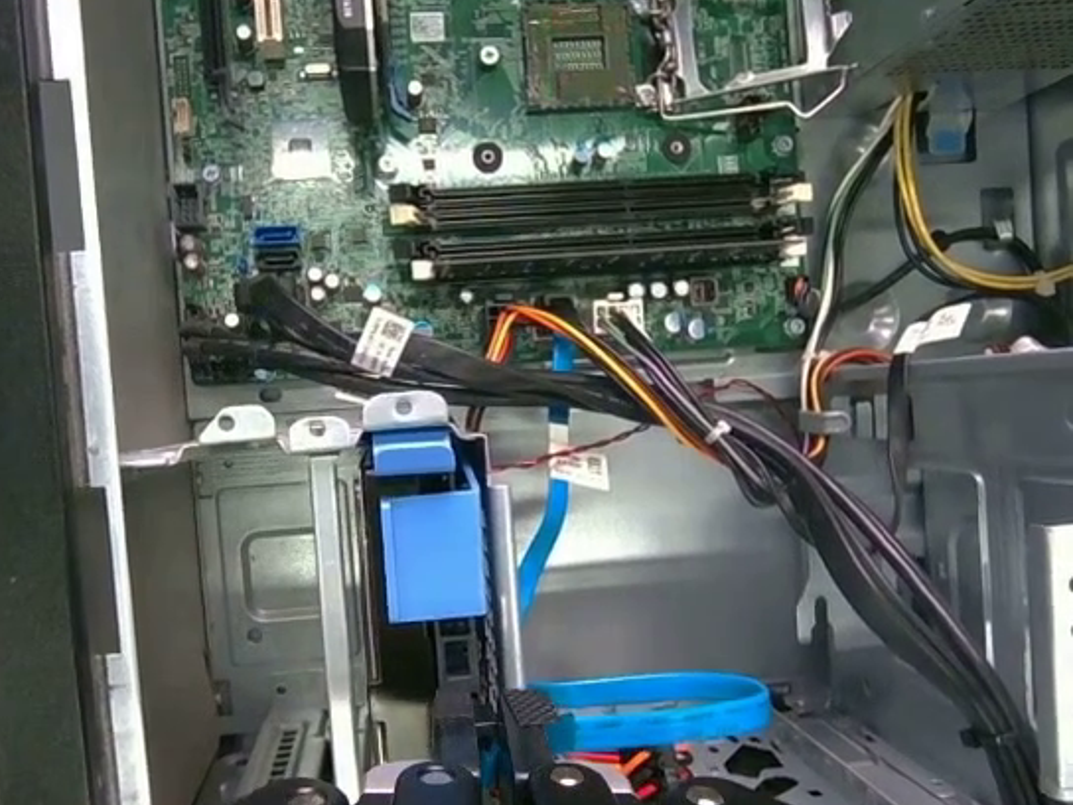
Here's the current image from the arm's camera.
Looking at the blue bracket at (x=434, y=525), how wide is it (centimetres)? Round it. 2
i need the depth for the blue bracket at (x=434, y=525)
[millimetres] 163
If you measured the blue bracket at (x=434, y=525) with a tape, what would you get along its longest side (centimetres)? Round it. 4
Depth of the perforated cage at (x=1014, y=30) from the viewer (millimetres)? 253
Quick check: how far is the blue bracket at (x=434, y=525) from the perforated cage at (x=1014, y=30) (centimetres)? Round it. 26
